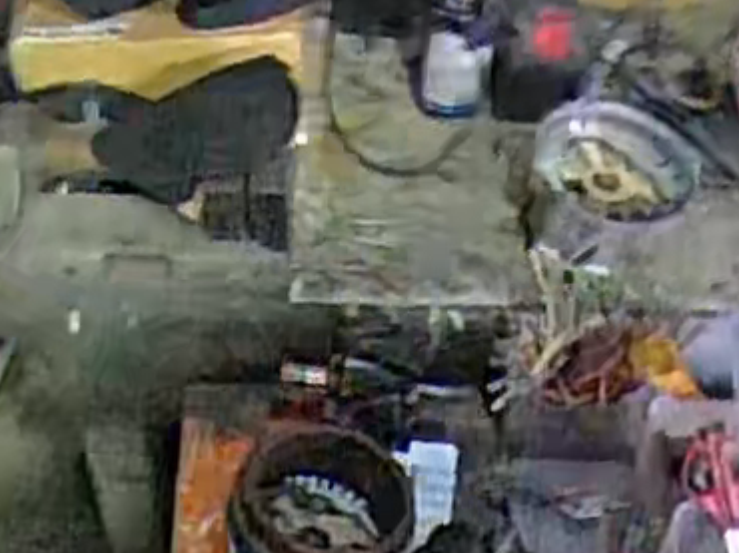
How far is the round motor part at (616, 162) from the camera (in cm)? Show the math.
Endpoints: (532, 161), (700, 161)
True size ≈ 14.7 cm
Apparent size = 700 - 532 = 168 px
Focal length ≈ 1330 px
Depth = focal length × true size / apparent size = 1330 × 14.7 / 168 = 116.4 cm
